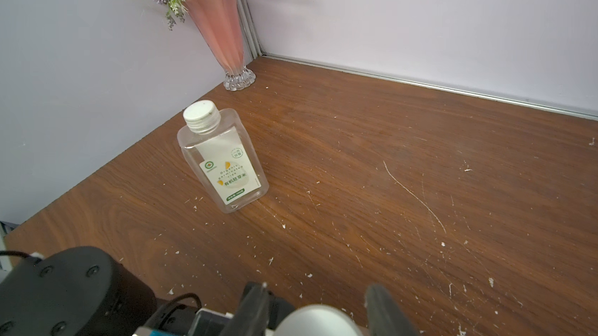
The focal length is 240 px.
### tool tip to the white ribbed bottle cap near (201, 114), in tool frame
0.134 meters to the left, then 0.006 meters up, then 0.228 meters forward.

